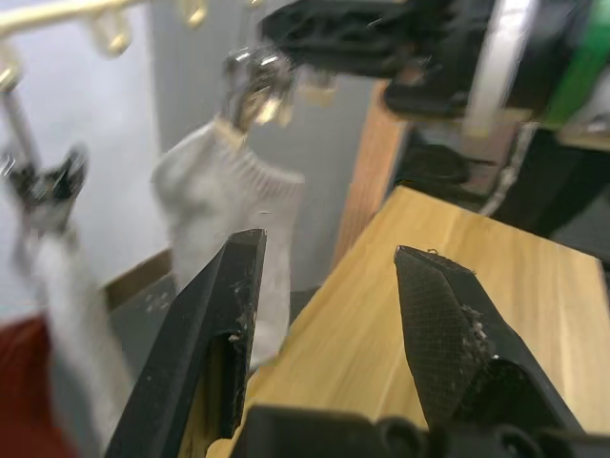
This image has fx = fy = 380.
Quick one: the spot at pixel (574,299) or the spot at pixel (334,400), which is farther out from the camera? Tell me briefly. The spot at pixel (574,299), it's more distant.
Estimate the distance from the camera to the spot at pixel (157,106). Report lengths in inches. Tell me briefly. Depth: 37.0 inches.
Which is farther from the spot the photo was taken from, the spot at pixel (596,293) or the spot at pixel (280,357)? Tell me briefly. Probably the spot at pixel (596,293).
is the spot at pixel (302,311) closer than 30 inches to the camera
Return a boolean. True
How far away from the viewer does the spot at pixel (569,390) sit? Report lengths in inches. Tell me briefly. I'd say 12.2 inches.
